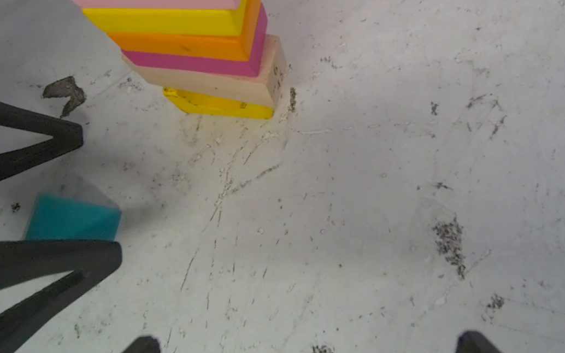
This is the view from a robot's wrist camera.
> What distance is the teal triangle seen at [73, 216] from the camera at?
The camera is 22.6 centimetres from the teal triangle seen at [73, 216].
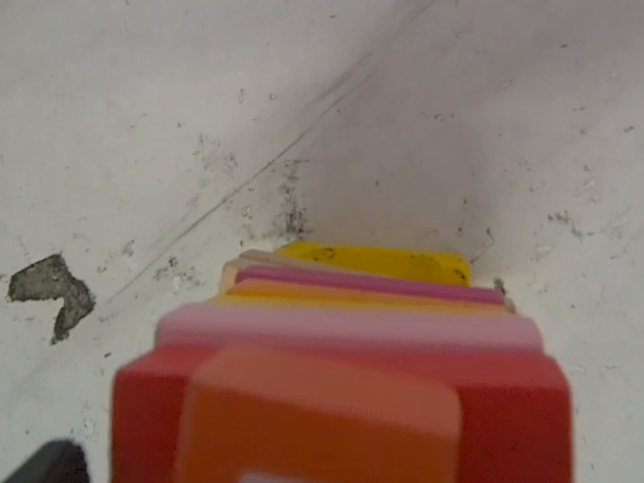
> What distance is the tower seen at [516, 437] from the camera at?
The camera is 8.3 centimetres from the tower seen at [516, 437].
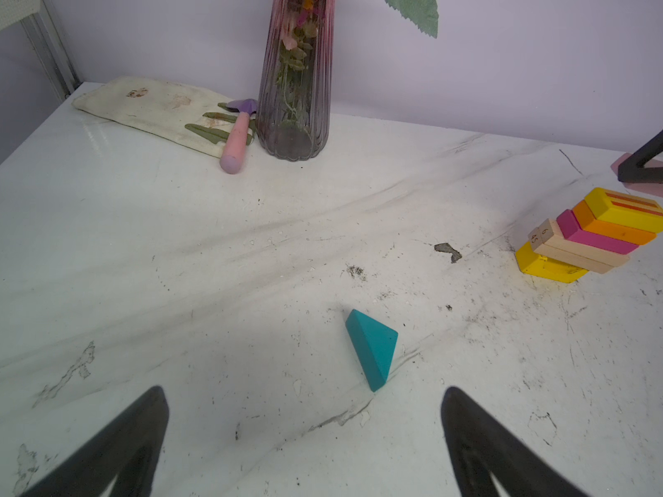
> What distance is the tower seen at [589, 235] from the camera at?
The camera is 29.3 centimetres from the tower seen at [589, 235].
